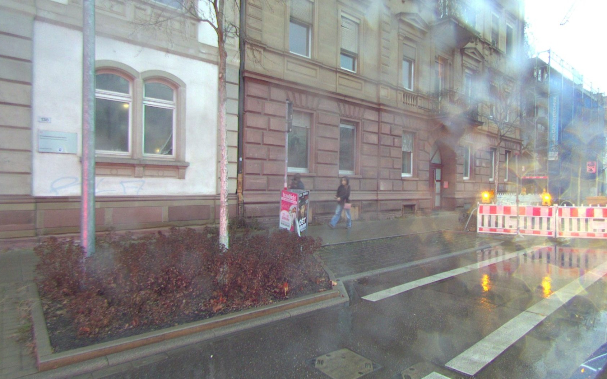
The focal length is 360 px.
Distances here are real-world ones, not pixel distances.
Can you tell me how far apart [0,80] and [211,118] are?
4.31m

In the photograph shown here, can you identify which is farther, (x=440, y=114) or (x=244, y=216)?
(x=440, y=114)

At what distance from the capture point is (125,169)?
27.1 ft

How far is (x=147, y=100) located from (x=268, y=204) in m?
4.18

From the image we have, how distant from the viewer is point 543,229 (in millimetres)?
10826

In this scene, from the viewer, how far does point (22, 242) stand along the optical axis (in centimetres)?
700

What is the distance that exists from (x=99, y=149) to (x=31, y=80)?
1.76 meters

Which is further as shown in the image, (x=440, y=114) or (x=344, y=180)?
(x=440, y=114)

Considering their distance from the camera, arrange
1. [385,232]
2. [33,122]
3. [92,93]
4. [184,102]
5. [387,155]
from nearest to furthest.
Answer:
[33,122], [92,93], [184,102], [385,232], [387,155]

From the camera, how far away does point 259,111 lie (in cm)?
1036

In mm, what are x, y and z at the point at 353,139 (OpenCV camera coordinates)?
(1886, -1826, 13339)

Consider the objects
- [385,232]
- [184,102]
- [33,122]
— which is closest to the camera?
[33,122]

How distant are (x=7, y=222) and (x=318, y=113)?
8.47 meters

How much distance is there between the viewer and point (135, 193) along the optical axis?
27.7ft

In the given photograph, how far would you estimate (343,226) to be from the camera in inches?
437

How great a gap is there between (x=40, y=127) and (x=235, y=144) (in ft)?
14.3

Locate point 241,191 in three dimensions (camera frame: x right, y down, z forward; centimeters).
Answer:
(-172, 4, 1002)

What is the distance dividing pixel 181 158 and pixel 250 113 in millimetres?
2351

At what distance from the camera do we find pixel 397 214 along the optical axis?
14394 millimetres

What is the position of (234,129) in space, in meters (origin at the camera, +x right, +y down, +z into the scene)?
(-1.92, -1.61, 9.89)

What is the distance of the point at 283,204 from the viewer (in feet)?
26.8

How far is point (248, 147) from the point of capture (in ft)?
33.3

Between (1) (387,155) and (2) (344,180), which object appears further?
(1) (387,155)
